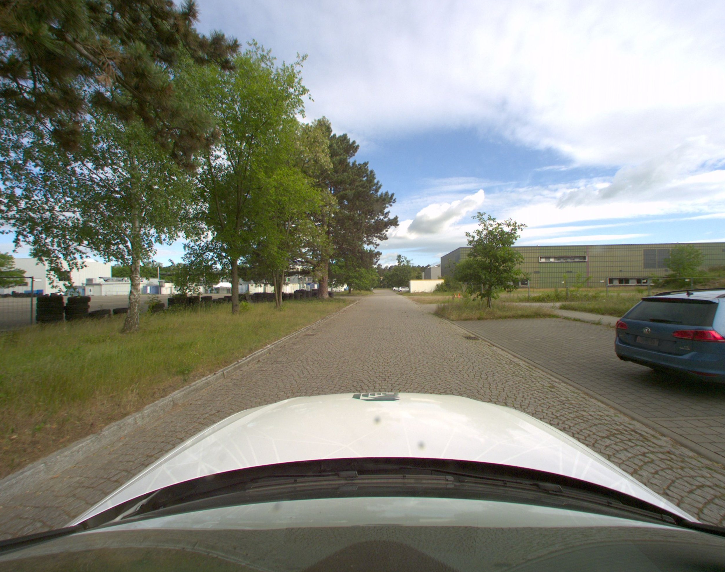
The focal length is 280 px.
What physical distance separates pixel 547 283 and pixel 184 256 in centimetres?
7082

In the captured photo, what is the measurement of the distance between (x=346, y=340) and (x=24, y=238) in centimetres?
884

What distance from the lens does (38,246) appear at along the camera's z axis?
796 centimetres

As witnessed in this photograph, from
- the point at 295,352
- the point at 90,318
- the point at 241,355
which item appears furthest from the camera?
the point at 90,318

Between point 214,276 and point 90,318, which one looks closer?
point 90,318

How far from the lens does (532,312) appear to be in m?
13.2

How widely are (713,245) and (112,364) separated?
100 meters

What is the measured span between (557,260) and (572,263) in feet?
11.4

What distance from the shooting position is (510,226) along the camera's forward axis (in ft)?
46.1

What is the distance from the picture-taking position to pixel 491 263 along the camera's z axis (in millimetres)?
14813

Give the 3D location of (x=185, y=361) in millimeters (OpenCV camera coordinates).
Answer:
(-3180, 1354, 5219)

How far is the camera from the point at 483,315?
1333cm

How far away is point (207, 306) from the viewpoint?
54.2 ft

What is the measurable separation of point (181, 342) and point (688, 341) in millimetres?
9132

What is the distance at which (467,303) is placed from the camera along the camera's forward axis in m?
17.0

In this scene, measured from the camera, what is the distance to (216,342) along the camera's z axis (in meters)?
7.10

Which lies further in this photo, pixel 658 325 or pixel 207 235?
pixel 207 235

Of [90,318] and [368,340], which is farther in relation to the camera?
[90,318]

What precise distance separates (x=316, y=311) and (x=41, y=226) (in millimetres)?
10448

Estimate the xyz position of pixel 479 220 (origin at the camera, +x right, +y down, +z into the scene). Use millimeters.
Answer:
(6516, -3586, 15515)

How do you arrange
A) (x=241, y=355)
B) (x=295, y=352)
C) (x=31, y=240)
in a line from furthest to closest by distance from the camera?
(x=31, y=240) > (x=295, y=352) > (x=241, y=355)

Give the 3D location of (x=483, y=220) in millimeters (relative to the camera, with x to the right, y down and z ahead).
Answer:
(6514, -3482, 14903)

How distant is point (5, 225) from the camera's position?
7923 mm
